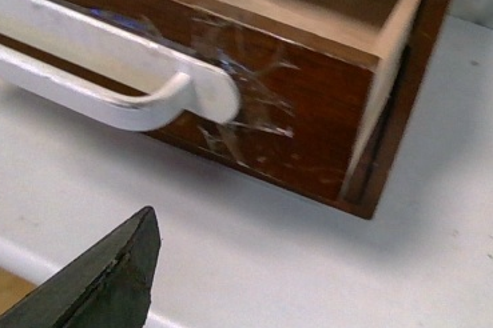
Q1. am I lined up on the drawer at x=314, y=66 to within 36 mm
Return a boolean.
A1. true

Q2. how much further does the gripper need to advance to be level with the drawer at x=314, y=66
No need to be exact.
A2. 11 cm

